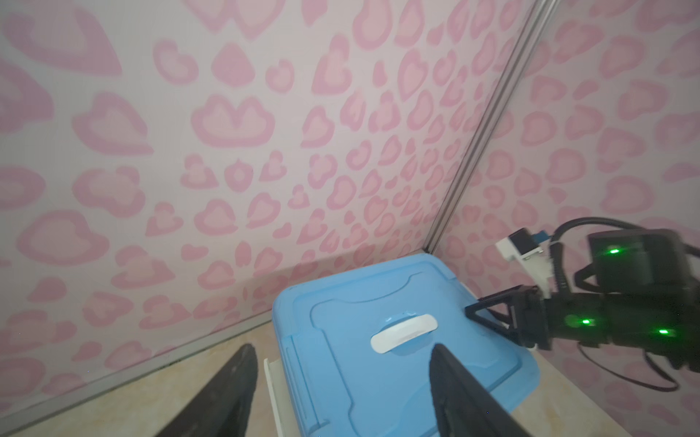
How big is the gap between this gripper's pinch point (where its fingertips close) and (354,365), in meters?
0.230

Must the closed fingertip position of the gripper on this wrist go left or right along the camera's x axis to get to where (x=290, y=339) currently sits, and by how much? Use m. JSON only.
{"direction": "left", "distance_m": 0.062}

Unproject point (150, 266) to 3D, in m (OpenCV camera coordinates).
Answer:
(-0.273, 0.065, 0.350)

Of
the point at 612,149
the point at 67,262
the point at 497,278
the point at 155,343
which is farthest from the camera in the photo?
the point at 497,278

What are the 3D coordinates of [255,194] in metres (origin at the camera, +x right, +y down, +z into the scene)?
(-0.134, -0.034, 0.387)

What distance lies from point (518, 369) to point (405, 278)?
0.603ft

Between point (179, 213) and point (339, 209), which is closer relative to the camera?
point (179, 213)

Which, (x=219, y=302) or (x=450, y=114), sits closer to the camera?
(x=219, y=302)

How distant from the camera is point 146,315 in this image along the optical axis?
0.387 m

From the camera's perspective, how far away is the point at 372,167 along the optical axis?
0.500 m

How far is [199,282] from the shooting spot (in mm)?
411

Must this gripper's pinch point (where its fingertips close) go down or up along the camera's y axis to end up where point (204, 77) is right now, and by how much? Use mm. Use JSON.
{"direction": "up", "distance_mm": 200}

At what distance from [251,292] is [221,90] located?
34.8 centimetres

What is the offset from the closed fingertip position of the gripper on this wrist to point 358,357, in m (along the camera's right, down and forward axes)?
(0.023, 0.110, 0.208)

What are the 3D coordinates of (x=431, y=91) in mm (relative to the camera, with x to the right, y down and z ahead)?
(178, -233, 481)

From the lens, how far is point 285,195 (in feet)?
1.373

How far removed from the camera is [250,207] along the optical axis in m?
0.393

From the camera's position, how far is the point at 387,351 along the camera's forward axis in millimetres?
315

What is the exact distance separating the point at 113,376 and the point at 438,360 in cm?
55.1

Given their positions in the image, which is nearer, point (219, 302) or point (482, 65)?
point (219, 302)

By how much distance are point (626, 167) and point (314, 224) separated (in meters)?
0.605

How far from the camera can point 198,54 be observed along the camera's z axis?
0.265 m

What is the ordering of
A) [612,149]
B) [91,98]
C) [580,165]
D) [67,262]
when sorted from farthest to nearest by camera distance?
[580,165] → [612,149] → [67,262] → [91,98]

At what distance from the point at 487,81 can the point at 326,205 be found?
1.499 feet

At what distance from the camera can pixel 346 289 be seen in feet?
1.240

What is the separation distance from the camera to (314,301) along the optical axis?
350mm

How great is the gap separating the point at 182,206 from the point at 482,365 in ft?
1.483
